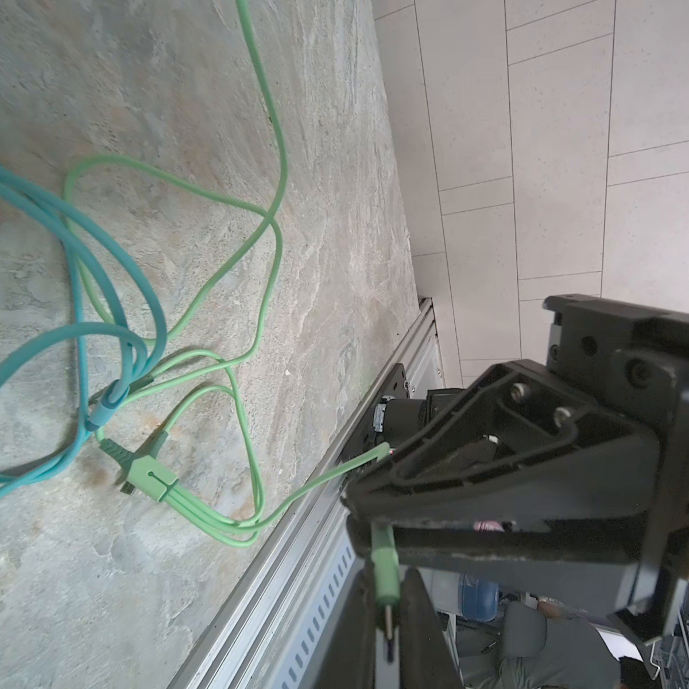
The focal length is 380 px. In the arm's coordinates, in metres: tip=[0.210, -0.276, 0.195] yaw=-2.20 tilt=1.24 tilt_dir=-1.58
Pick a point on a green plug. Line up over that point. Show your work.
Green plug: at (385, 560)
Going straight down, the gripper lands at: (2, 508)
Error right in the picture ≈ -0.006 m (measured parallel to the ground, though from here the point appears right of the landing spot)
Error up in the picture ≈ 0.007 m (measured parallel to the ground, though from here the point appears below the landing spot)
Picture right, in the arm's axes = (cos(yaw), sin(yaw)) = (cos(-2.20), sin(-2.20)) = (-0.589, -0.808)
Picture up, in the arm's axes = (-sin(yaw), cos(yaw)) = (0.808, -0.589)
Move = error right · picture right + error up · picture up = -0.006 · (-0.589, -0.808) + 0.007 · (0.808, -0.589) = (0.009, 0.001) m
Goal = tip + move = (0.210, -0.276) + (0.009, 0.001) = (0.219, -0.275) m
Distance to move = √(0.009² + 0.001²) = 0.009 m
Already lined up (within 0.02 m)? 0.009 < 0.02, so yes
